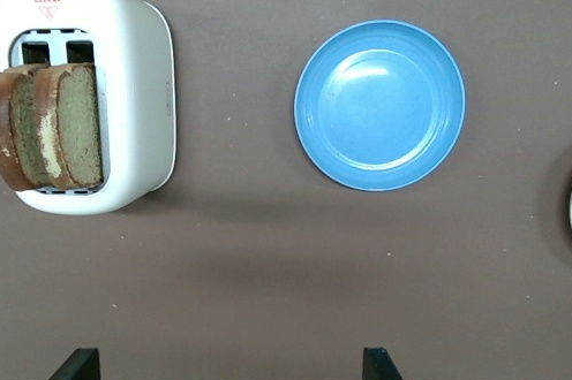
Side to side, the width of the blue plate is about 197 mm.
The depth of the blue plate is 539 mm.
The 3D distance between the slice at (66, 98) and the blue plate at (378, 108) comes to 351 mm.
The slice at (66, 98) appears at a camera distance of 356 mm.
